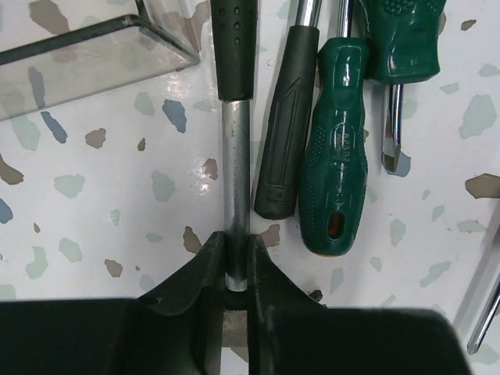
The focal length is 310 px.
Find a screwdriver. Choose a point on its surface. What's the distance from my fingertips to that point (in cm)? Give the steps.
Where the fingertips would meet: at (238, 240), depth ≈ 14.8 cm
Screwdriver: at (292, 99), depth ≈ 12.2 cm
Forward = object depth − fingertip depth = 12.2 − 14.8 = -2.6 cm
Right of the fingertips ≈ 2.3 cm
Down from the fingertips ≈ -6.1 cm
Straight-line distance = √(forward² + right² + down²) = √((-2.6)² + 2.3² + (-6.1)²) = 7.0 cm
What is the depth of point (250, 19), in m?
0.11
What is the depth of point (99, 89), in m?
0.13
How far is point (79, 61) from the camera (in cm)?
7.7
